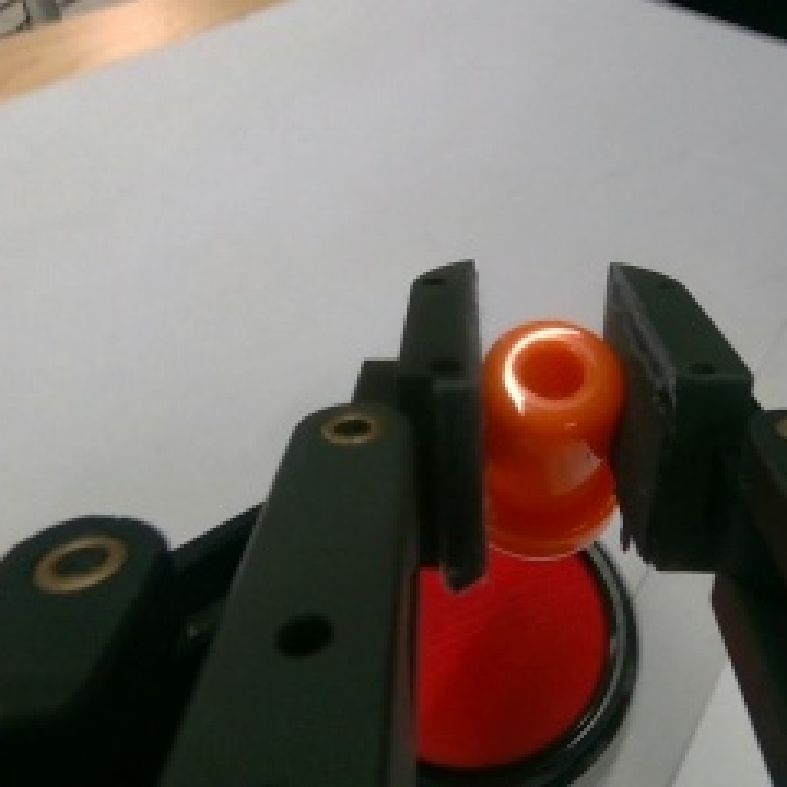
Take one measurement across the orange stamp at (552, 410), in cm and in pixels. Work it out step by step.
True span ≈ 3.3 cm
Edges: (552, 322), (552, 559)
Span in the image = 559 − 322 = 237 px
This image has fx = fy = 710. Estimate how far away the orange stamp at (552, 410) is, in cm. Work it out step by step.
Distance from the camera = focal length × true span ÷ span in the image = 710 × 3.3 ÷ 237 = 9.9 cm
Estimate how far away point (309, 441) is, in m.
0.072
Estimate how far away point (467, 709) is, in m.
0.127
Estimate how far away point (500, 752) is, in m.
0.123
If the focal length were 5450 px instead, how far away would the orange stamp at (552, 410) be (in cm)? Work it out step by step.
Distance from the camera = focal length × true span ÷ span in the image = 5450 × 3.3 ÷ 237 = 75.9 cm
